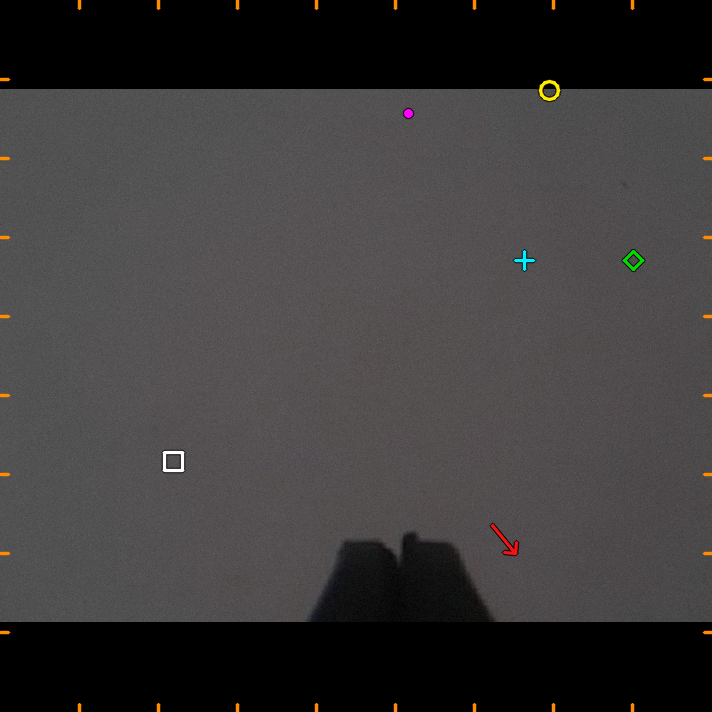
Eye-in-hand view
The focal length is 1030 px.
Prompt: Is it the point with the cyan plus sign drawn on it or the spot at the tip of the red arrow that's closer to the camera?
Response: the spot at the tip of the red arrow

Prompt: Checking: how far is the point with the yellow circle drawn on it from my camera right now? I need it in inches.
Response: 18.3 inches

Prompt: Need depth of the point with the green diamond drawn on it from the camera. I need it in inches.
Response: 14.4 inches

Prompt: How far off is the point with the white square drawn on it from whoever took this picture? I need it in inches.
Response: 12.4 inches

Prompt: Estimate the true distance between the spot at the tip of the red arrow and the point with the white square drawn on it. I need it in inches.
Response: 4.2 inches

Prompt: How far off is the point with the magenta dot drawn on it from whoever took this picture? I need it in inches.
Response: 18.2 inches

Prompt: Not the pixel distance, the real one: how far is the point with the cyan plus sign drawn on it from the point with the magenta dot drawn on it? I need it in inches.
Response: 4.8 inches

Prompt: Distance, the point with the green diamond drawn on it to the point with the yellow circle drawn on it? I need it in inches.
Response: 5.1 inches

